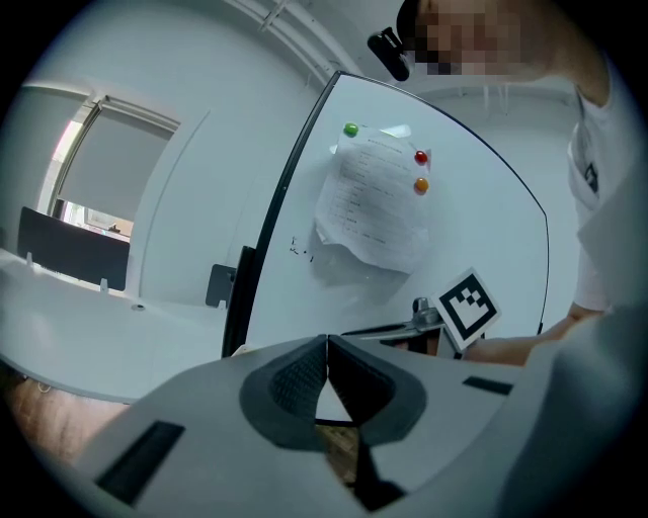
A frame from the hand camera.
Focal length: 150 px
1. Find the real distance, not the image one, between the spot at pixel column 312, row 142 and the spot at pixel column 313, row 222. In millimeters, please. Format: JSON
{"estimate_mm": 169}
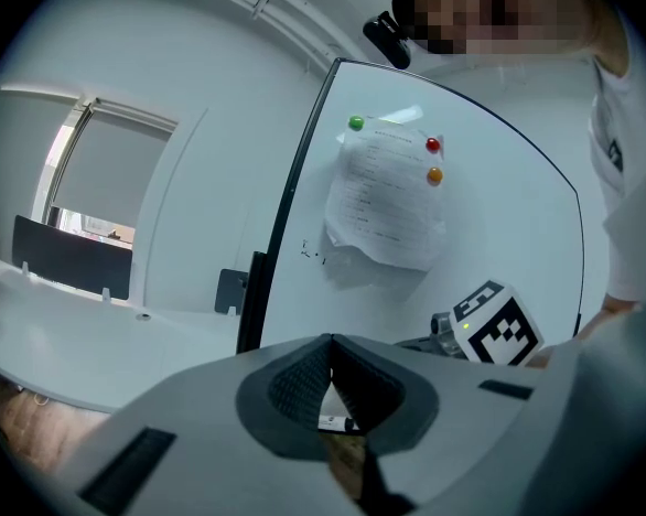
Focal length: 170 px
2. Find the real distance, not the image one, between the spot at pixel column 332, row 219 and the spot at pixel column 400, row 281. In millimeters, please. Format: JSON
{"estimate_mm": 150}
